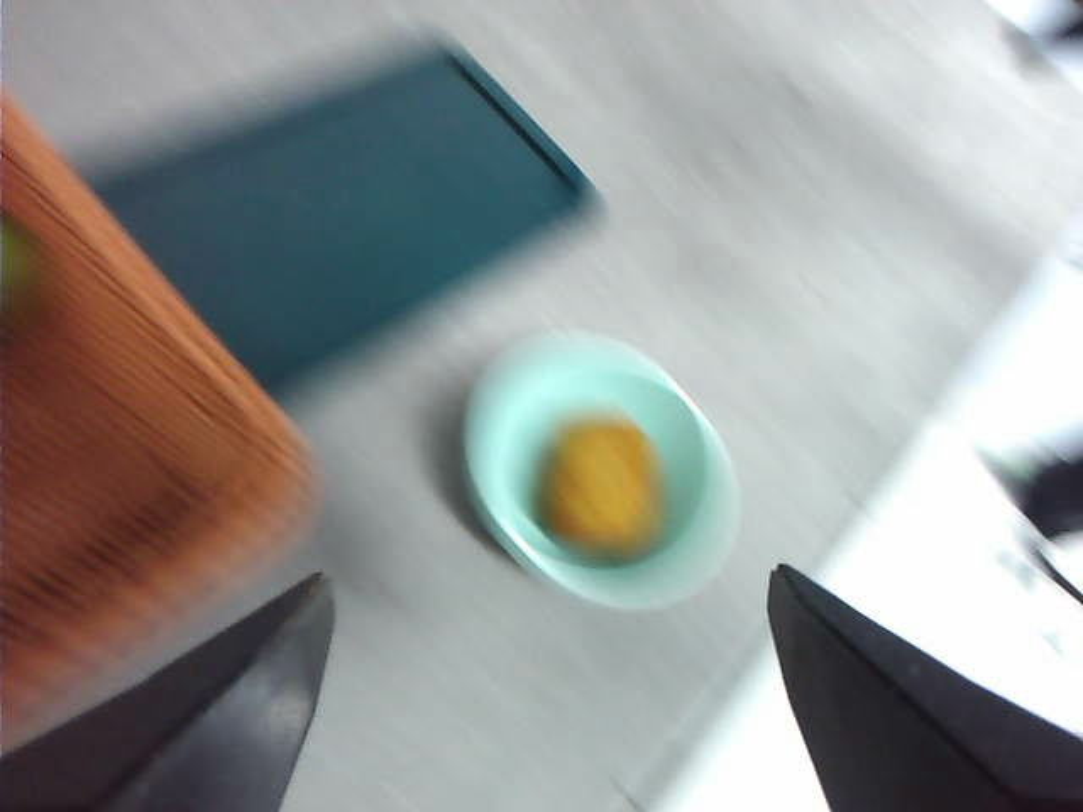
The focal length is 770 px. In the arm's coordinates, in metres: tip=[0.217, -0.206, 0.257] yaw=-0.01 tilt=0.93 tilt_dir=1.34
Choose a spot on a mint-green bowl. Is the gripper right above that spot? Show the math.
Mint-green bowl: pixel (554, 379)
Where the gripper would land: (397, 762)
Error right in the image ≈ 0.061 m
Error up in the image ≈ 0.183 m
Image right, in the arm's axes = (cos(yaw), sin(yaw)) = (cos(-0.01), sin(-0.01)) = (1.000, -0.010)
Image up, in the arm's axes = (-sin(yaw), cos(yaw)) = (0.010, 1.000)
Move = error right * image right + error up * image up = 0.061 * (1.000, -0.010) + 0.183 * (0.010, 1.000) = (0.063, 0.182) m
New position = tip + move = (0.217, -0.206) + (0.063, 0.182) = (0.280, -0.024) m
Distance to move = sqrt(0.063^2 + 0.182^2) = 0.193 m
Lined up (within 0.02 m)? 0.193 >= 0.02, so no
